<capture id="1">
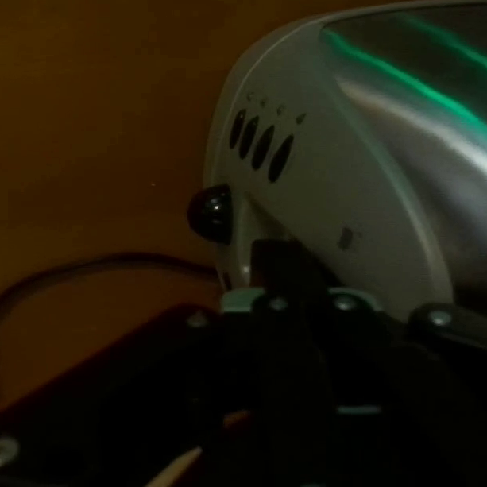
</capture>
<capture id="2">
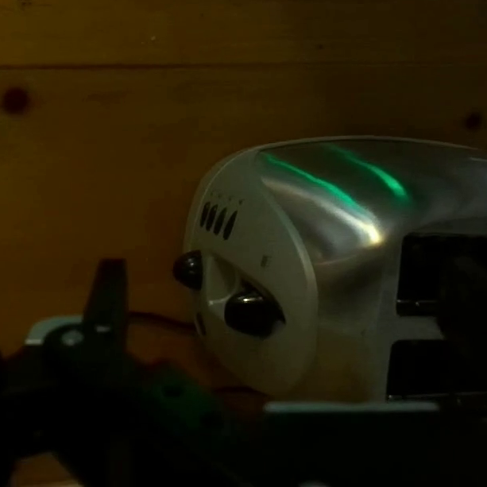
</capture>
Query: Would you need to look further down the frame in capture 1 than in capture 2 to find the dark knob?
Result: no
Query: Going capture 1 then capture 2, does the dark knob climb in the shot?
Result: no
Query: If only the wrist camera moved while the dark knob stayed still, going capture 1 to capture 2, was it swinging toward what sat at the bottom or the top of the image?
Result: the top
